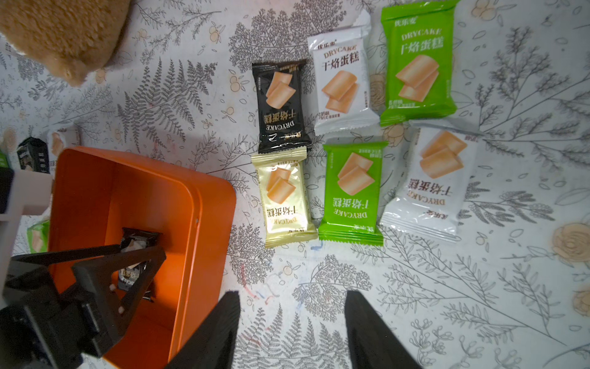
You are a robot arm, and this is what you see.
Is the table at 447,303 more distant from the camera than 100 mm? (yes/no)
yes
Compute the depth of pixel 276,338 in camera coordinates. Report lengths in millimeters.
213 mm
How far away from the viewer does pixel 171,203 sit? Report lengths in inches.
9.7 in
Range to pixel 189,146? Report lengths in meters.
0.239 m
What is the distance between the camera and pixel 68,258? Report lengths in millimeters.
216 mm
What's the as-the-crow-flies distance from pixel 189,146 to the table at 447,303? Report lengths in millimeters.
287 mm
